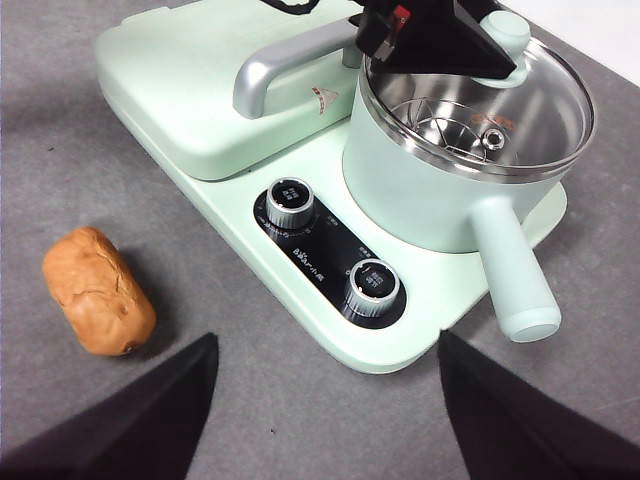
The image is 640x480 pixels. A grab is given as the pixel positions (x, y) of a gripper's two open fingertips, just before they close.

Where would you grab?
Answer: [[50, 326], [150, 273]]

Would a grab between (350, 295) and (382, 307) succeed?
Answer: No

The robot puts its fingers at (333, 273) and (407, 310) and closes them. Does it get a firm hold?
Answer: Yes

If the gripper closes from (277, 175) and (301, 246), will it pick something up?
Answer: Yes

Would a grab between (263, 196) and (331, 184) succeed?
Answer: No

